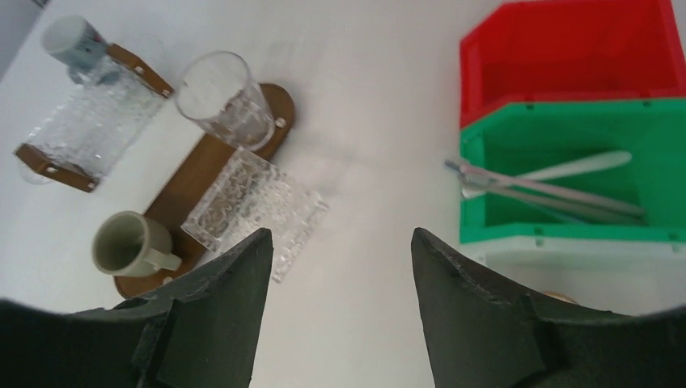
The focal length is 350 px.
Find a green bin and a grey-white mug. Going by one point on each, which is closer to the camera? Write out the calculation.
Green bin: pixel (535, 137), depth ~ 34.0 cm
Grey-white mug: pixel (132, 242), depth ~ 39.1 cm
Depths: 34.0 < 39.1
Closer to the camera: green bin
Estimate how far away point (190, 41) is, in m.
0.55
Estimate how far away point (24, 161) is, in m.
0.43
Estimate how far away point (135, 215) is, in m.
0.36
